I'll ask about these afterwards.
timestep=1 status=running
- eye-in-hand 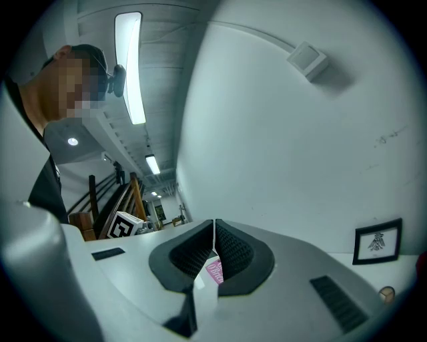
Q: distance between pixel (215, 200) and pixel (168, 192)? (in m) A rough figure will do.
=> 3.8 meters
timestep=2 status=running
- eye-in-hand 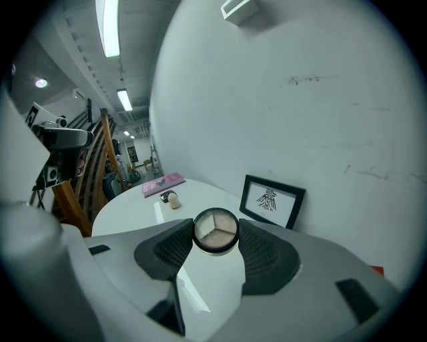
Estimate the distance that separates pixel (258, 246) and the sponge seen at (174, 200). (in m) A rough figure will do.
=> 0.3 meters
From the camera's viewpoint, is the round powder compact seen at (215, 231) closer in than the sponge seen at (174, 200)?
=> yes
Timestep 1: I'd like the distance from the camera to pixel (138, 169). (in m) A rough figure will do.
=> 2.6 meters
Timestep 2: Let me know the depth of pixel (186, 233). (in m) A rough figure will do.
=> 0.1 meters
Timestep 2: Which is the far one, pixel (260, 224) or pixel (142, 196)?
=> pixel (142, 196)
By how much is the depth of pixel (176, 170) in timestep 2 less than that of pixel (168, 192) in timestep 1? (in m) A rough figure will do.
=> 3.0 meters
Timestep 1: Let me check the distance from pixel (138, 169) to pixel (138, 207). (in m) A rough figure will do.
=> 1.1 meters
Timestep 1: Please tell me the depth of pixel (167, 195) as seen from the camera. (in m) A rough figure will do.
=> 4.2 meters
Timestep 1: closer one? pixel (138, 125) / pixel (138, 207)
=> pixel (138, 125)
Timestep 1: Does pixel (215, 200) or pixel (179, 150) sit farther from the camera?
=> pixel (179, 150)
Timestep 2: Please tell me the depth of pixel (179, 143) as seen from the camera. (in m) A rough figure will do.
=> 0.7 meters
